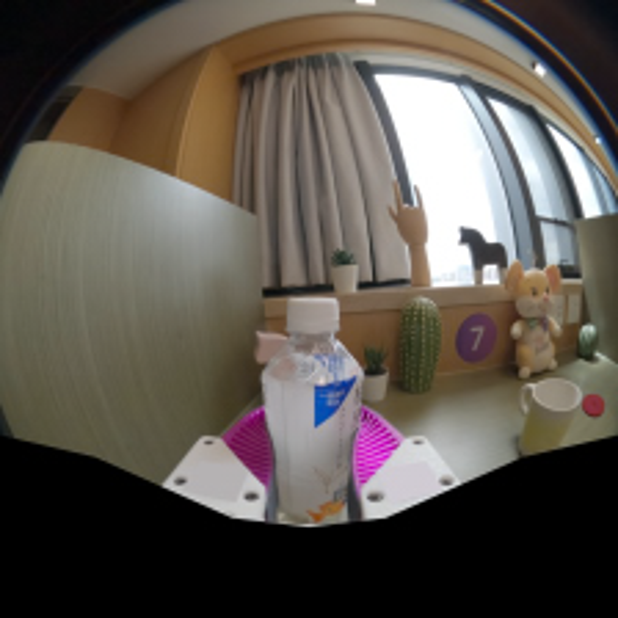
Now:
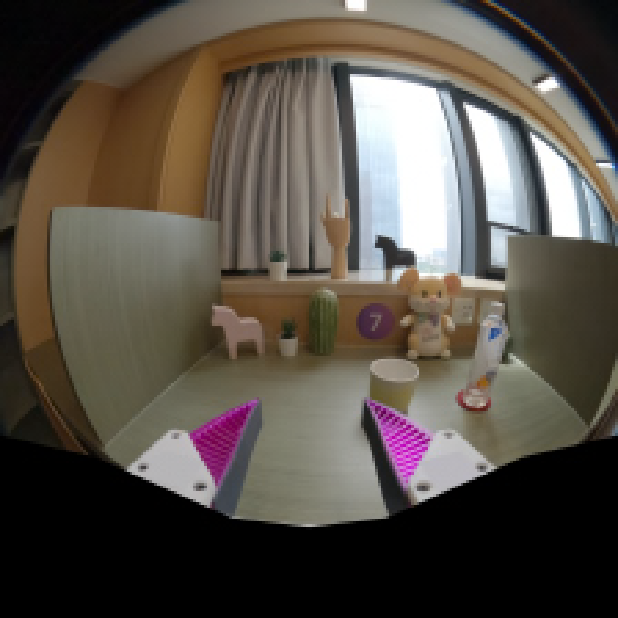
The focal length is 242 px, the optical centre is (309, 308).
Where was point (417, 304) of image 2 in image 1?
[529, 307]
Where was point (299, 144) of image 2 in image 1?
[340, 137]
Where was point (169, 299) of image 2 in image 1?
[186, 321]
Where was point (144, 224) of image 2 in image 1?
[142, 188]
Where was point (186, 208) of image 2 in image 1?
hidden
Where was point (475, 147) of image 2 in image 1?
[509, 139]
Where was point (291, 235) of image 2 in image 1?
[346, 241]
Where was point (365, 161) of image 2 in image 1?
[409, 159]
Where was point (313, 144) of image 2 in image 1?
[355, 136]
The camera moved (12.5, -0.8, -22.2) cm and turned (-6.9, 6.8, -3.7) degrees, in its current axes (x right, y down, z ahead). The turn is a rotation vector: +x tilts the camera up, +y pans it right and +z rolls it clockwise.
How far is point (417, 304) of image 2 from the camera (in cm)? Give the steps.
Match in image 1: (529, 307)
Lens distortion: too large to triangulate
Depth by eye ≈ 61.9 cm
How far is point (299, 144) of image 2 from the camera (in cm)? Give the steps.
Match in image 1: (340, 137)
Lens distortion: too large to triangulate
Depth by eye ≈ 90.1 cm
